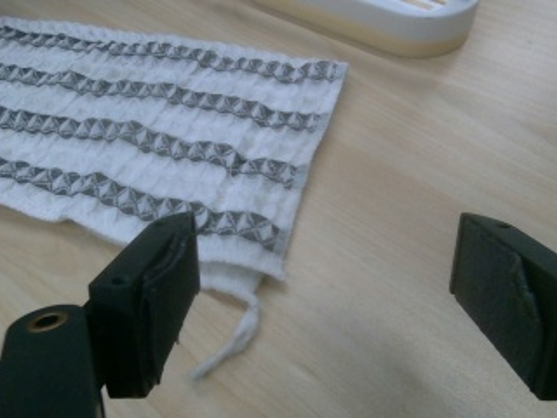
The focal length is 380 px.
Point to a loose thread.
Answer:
[230,342]

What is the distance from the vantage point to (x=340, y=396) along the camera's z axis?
0.126 m

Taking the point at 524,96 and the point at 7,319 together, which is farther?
the point at 524,96

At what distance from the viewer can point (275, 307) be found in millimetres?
145

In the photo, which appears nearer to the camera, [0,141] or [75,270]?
[75,270]

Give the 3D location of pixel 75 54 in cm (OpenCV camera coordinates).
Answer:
(-12.9, -9.8, 24.3)

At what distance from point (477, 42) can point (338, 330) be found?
190 mm

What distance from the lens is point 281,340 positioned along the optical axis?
138mm

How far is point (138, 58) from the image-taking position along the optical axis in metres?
0.233

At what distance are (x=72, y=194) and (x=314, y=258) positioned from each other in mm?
115

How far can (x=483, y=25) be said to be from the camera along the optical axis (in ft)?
0.746

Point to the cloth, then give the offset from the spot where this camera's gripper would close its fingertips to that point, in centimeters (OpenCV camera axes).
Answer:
(120, 147), offset (-9.0, -3.7, 7.8)

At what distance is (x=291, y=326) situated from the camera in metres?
0.141

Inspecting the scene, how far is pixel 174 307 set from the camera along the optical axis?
0.263ft

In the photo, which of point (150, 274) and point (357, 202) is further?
point (357, 202)

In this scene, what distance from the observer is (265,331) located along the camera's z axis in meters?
0.141

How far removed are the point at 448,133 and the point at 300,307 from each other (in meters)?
0.113

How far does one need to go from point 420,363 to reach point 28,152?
20.9cm

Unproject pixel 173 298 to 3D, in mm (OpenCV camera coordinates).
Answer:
(-22, 19, 79)
